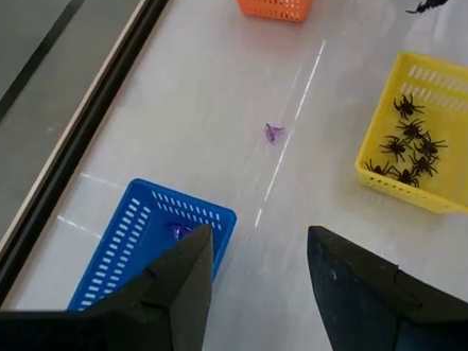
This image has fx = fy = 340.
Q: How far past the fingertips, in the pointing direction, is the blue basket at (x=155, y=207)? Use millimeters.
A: 245
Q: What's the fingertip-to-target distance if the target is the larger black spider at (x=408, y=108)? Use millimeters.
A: 358
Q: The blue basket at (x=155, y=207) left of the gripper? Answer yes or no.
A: yes
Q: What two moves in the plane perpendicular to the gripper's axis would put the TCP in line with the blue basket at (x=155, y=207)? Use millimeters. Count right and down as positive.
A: (-93, 100)
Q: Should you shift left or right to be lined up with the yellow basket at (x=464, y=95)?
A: right
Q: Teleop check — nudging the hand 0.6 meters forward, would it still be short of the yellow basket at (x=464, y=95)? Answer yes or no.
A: no
